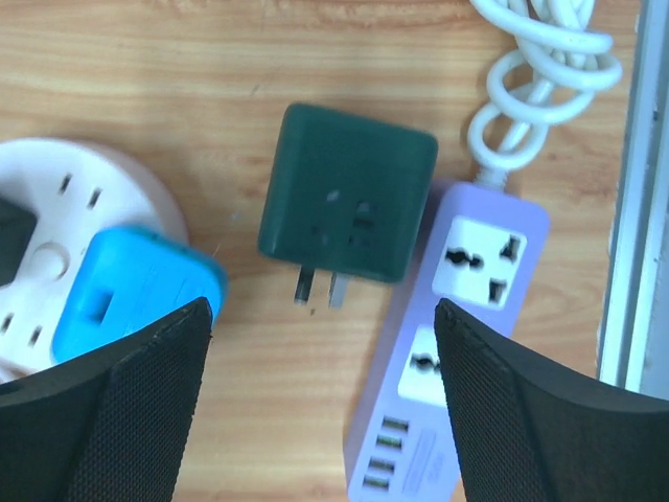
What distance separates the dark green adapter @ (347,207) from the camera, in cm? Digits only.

16

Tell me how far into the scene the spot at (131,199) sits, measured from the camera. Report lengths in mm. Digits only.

183

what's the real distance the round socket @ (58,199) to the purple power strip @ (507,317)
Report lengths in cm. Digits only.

20

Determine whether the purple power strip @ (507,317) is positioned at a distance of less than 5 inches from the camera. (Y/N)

N.

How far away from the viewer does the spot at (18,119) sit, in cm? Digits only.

20

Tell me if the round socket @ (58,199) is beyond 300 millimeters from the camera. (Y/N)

N.

